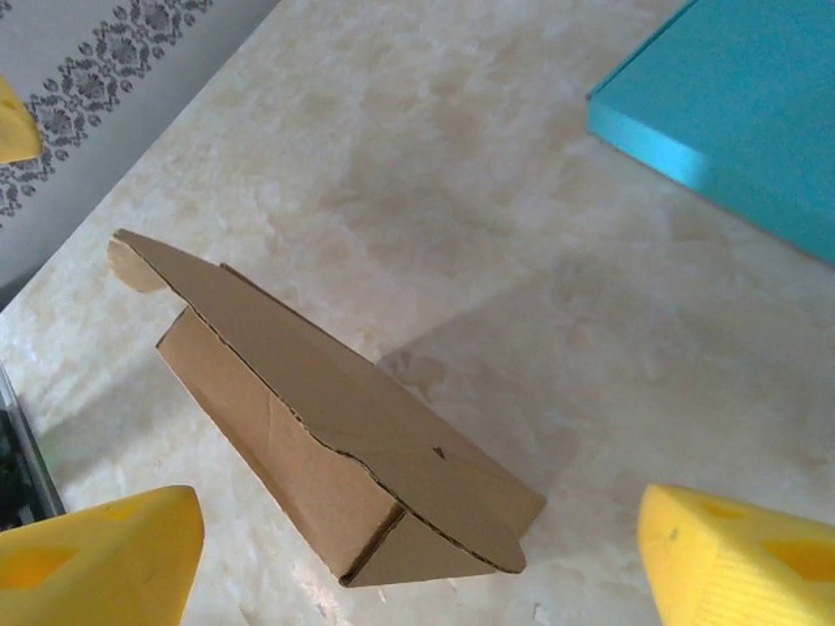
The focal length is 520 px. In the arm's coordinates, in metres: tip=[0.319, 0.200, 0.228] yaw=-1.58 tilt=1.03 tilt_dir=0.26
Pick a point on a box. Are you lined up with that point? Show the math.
Box: at (315, 417)
Spot straight below the gripper: (582, 574)
Offset right in the image ≈ -0.038 m
Offset up in the image ≈ 0.030 m
Image right, in the arm's axes = (cos(yaw), sin(yaw)) = (cos(-1.58), sin(-1.58)) = (-0.009, -1.000)
Image up, in the arm's axes = (-sin(yaw), cos(yaw)) = (1.000, -0.009)
Move = offset right × image right + offset up × image up = -0.038 × (-0.009, -1.000) + 0.030 × (1.000, -0.009) = (0.030, 0.038) m
New position = tip + move = (0.319, 0.200) + (0.030, 0.038) = (0.349, 0.238) m
Distance to move = √(0.030² + 0.038²) = 0.048 m
Lined up (within 0.02 m)? 0.048 ≥ 0.02, so no
